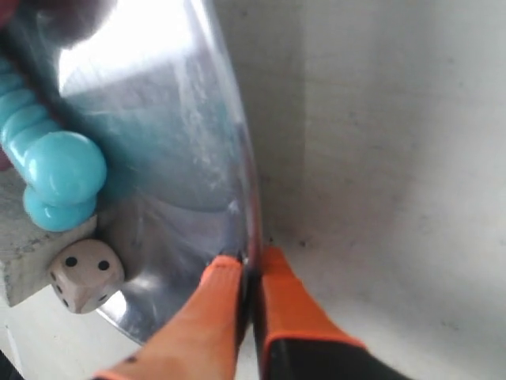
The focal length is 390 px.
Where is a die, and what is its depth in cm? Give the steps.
Position in the image: (86, 275)
Edges: (57, 295), (114, 253)
Apparent span = sqrt((114 - 57)**2 + (295 - 253)**2) = 71 px
Actual span ~ 3.0 cm
Distance = focal length * actual span / apparent span = 390 * 3.0 / 71 = 16.5 cm
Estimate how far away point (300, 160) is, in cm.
12.2
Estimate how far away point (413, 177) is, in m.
0.101
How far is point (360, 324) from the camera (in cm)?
12.8
